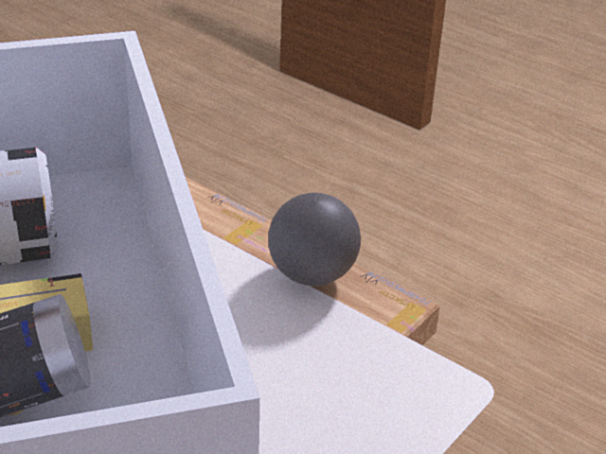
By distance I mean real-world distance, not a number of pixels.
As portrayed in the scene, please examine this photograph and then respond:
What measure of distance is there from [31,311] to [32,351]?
25mm

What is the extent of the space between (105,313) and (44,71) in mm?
202

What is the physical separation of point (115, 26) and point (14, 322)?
2203mm

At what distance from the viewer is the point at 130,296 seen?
2.493ft

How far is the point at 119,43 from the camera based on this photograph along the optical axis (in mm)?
823

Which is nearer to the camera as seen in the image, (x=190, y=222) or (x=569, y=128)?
(x=190, y=222)

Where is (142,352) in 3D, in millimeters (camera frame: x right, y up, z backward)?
(-106, -83, -715)

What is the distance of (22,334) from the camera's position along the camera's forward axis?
0.612 metres

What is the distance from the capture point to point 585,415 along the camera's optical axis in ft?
5.603

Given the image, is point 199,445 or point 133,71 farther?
point 133,71

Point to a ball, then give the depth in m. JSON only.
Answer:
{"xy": [314, 238], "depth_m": 0.738}

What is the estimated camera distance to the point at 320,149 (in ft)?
7.545

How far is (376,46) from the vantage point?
2.343 m

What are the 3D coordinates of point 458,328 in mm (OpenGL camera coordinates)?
(268, -175, -1861)

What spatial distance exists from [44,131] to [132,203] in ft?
0.292

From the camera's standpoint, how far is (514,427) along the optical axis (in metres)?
1.683

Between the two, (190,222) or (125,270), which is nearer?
(190,222)

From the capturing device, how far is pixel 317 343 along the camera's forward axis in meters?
0.733
